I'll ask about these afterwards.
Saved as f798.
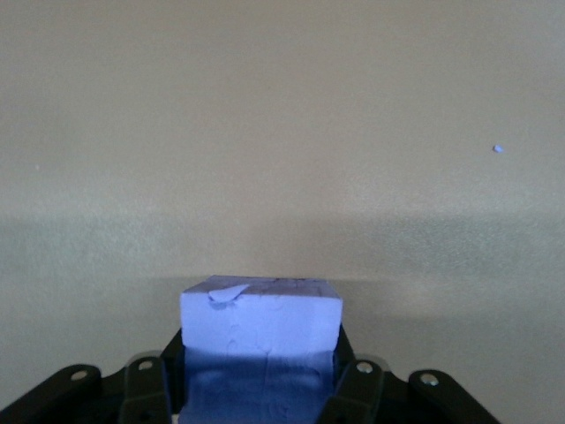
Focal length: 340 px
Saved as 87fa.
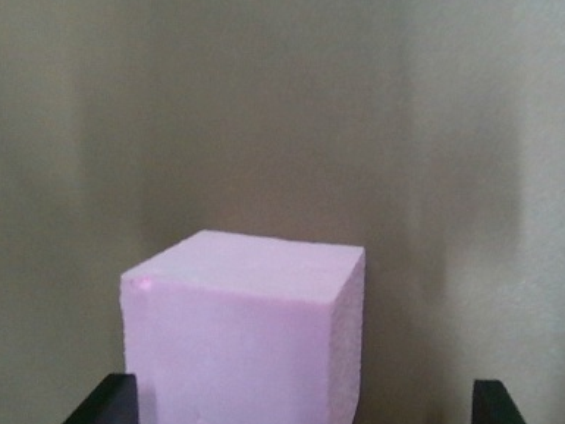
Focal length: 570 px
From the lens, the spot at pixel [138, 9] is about 0.209 m away.
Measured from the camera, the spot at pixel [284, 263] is 0.180 m away.
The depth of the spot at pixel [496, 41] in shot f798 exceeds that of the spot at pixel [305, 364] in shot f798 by 0.068 m.
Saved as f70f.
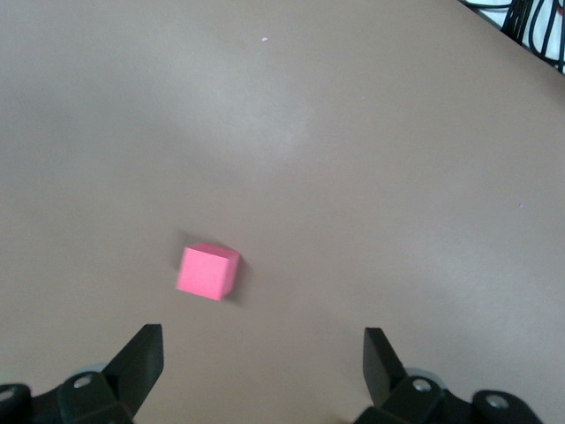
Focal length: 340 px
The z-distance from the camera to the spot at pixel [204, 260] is 0.457 m.
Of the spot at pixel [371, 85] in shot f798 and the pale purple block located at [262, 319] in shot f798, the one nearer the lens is the pale purple block located at [262, 319] in shot f798.
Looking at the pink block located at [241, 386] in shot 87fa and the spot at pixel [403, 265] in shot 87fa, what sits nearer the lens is the pink block located at [241, 386] in shot 87fa.
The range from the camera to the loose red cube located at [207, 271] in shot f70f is 0.457 m.
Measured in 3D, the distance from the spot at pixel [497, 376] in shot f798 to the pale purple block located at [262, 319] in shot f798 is 0.143 m.
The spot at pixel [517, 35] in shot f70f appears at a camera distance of 0.446 m.
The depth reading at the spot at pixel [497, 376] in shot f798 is 0.181 m.
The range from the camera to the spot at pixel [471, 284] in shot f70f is 0.470 m.
